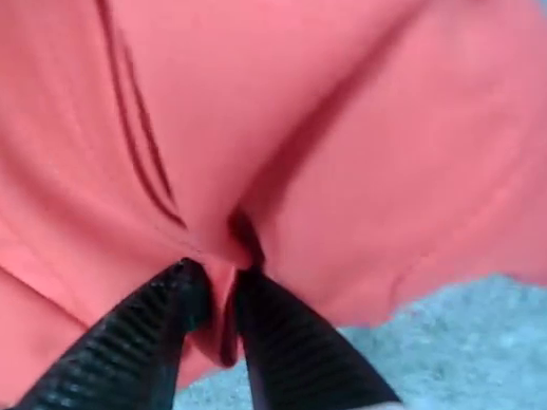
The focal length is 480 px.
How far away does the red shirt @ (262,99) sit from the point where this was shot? Approx. 10.8 centimeters
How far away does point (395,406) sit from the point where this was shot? Approx. 8.1 centimeters
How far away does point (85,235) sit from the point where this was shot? Approx. 13.1 centimeters
